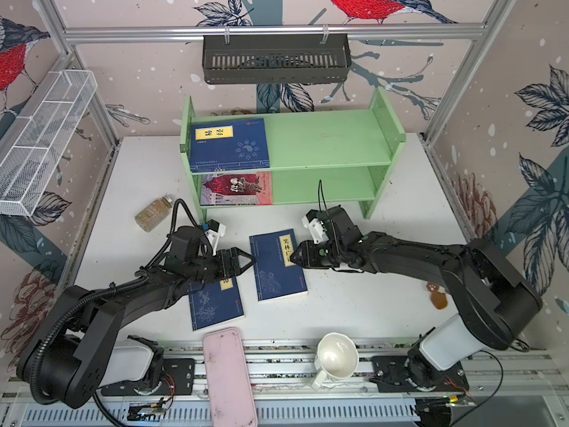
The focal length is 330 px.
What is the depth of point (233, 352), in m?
0.756
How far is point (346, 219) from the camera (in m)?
0.738
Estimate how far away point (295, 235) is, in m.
0.969
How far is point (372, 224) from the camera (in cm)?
100.1
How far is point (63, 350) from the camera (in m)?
0.433
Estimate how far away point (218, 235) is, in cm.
83.1
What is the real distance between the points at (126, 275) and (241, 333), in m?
0.324
